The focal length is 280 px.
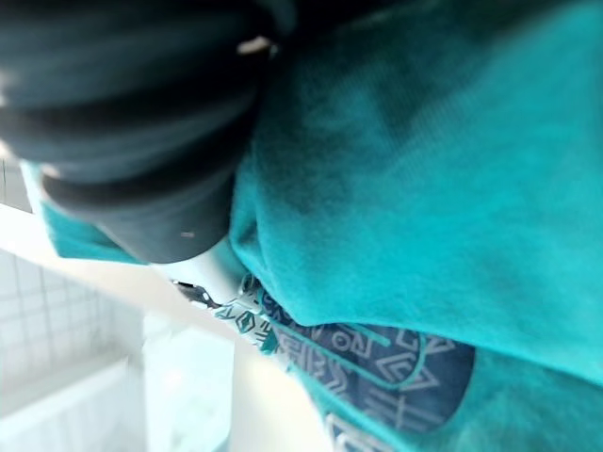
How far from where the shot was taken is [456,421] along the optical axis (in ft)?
0.211

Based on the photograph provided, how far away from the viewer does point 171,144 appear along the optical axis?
0.051 metres

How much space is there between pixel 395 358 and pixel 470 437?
0.021 metres

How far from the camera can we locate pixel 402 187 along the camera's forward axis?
5.0 centimetres

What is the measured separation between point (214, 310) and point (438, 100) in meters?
0.101

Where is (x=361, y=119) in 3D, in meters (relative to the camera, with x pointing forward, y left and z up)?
(0.049, -0.012, 0.020)

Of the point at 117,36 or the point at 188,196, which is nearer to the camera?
the point at 117,36

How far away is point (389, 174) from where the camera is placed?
0.050m

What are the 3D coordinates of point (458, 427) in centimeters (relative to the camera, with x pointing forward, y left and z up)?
(6.4, -3.7, -4.3)

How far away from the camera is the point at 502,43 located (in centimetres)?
3.8

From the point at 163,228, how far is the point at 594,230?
0.079 meters

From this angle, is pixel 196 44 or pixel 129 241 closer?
pixel 196 44

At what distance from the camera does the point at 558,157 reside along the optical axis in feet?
0.141

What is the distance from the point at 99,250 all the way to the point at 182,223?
0.040 metres

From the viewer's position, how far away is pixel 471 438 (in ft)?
0.205

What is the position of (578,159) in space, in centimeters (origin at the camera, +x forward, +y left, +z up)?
(4.1, -4.2, 1.1)

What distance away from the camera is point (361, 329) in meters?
0.075

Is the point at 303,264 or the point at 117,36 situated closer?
the point at 117,36

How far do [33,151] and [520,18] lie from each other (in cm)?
7.5

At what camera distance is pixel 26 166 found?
0.060 m

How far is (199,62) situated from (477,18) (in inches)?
1.63
